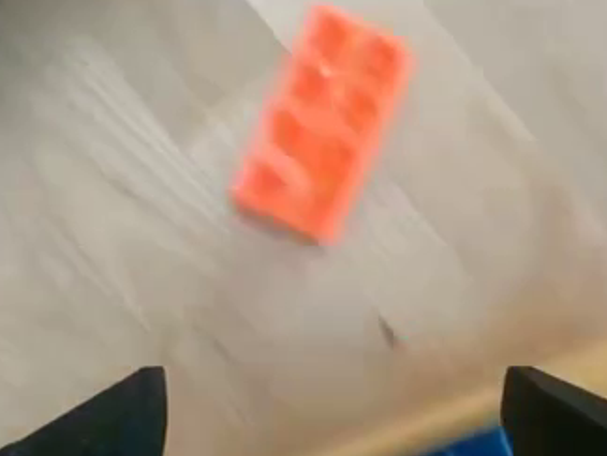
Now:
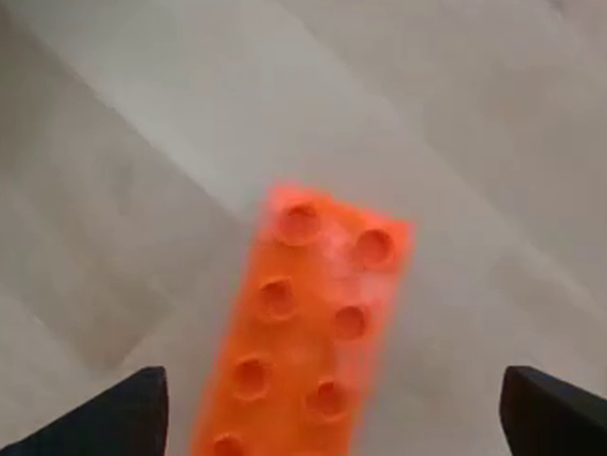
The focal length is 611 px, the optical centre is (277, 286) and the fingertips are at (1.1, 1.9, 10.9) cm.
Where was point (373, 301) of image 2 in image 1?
[379, 95]
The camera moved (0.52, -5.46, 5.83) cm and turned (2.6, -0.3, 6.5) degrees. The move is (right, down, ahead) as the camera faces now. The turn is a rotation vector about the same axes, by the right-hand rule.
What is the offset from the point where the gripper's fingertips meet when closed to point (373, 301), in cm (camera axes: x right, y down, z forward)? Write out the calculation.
Same point in image 1: (379, 95)
Lens distortion: small
With the camera's turn undone = (379, 95) rotated by (-2.6, 0.3, -6.5) degrees = (360, 115)
Disparity in y = 115 - 301 = -186 px
Pixels from centre = 115 - 286 = -171 px
Depth = (focal length * move down - pixels from centre * move ahead) / disparity = (611 * (-5.46) - (-171) * 5.83) / (-186) = (-3336.06 - (-996.93)) / (-186) = -2339.13 / (-186) = 12.6 cm
Right of the camera = (x - centre x) * depth / focal length = (373 - 277) * 12.6 / 611 = 2.0 cm
Down from the camera = (y - centre y) * depth / focal length = (301 - 286) * 12.6 / 611 = 0.3 cm
From the fingertips = (right, down, depth) - fingertips = (2.0, 0.3, 12.6) - (1.1, 1.9, 10.9) = (0.9, -1.6, 1.7) cm
Between the fingers? no
